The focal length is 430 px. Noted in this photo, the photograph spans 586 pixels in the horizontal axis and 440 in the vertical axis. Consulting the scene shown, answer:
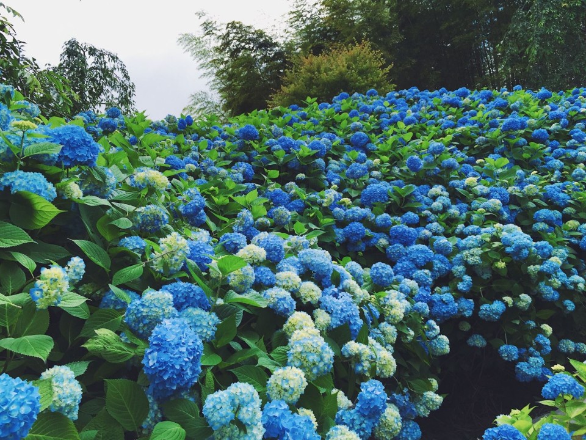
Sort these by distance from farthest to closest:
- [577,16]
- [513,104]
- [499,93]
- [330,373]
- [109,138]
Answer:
[577,16] > [499,93] > [513,104] > [109,138] > [330,373]

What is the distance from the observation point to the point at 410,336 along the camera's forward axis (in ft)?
6.32

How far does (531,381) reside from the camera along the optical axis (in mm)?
2793

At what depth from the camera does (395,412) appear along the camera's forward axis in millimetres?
1480

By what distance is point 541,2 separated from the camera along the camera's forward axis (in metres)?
12.1

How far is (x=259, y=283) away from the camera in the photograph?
1461 millimetres

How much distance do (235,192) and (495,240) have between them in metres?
1.67

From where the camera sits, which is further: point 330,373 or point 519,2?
point 519,2

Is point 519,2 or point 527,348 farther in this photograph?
point 519,2

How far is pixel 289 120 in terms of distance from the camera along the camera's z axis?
4.64m

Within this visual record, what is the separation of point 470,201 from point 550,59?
39.3 ft

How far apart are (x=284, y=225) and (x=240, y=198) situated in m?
0.27

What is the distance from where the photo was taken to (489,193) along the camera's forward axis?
3.29 m

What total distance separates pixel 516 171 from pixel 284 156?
1930 mm

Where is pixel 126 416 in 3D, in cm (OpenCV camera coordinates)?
(-35, 42, 92)

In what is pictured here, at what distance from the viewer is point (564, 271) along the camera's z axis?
9.56ft

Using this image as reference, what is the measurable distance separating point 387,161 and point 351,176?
1.82 ft

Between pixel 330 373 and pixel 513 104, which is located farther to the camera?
pixel 513 104

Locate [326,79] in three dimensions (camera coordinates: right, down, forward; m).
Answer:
(0.66, -2.77, 8.55)

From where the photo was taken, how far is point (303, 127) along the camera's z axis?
4.27 metres

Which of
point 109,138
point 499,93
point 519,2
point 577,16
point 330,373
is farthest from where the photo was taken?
point 519,2

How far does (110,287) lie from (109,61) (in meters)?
14.5

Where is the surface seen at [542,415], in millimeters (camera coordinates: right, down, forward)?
(1473, 1155, 2549)
